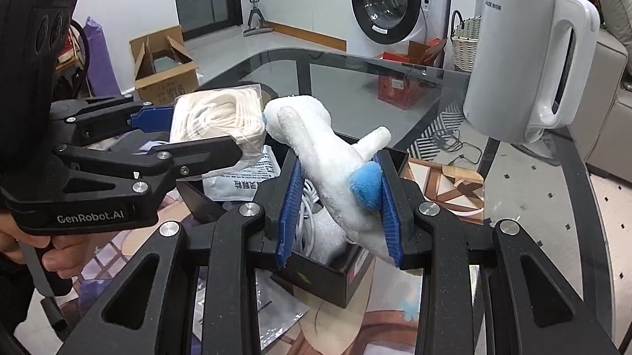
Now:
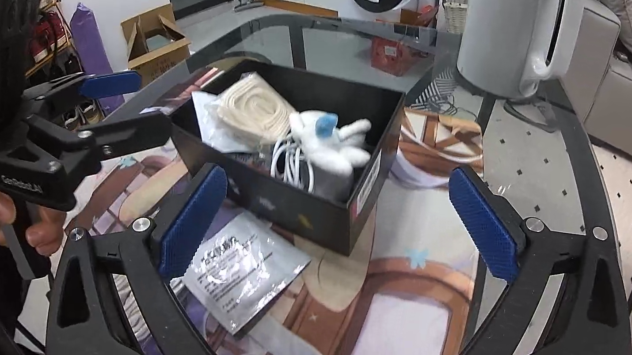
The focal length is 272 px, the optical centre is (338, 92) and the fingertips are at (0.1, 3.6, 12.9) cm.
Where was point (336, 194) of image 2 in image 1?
[334, 258]
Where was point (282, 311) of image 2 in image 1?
[279, 354]
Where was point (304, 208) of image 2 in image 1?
[303, 269]
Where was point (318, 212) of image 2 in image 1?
[316, 274]
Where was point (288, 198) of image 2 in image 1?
[288, 259]
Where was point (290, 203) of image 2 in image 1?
[290, 262]
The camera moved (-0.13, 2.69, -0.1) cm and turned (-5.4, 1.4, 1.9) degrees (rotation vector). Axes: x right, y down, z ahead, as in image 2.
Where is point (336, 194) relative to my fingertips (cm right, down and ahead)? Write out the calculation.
In image 1: (334, 258)
Lens distortion: too large to triangulate
Depth by eye: about 17.1 cm
Right of the camera: about -0.1 cm
Down from the camera: about 6.7 cm
Offset = (right, down, depth) - fingertips = (-0.1, 6.7, 17.1) - (0.1, 3.6, 12.9) = (-0.2, 3.1, 4.2) cm
Between the fingers? no
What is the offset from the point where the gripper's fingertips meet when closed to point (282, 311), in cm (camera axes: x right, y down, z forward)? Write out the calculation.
In image 1: (279, 354)
Lens distortion: too large to triangulate
Depth by eye: about 13.8 cm
Right of the camera: about -3.9 cm
Down from the camera: about 15.0 cm
Offset = (right, down, depth) - fingertips = (-3.9, 15.0, 13.8) - (0.1, 3.6, 12.9) = (-4.0, 11.4, 0.9) cm
Between the fingers? no
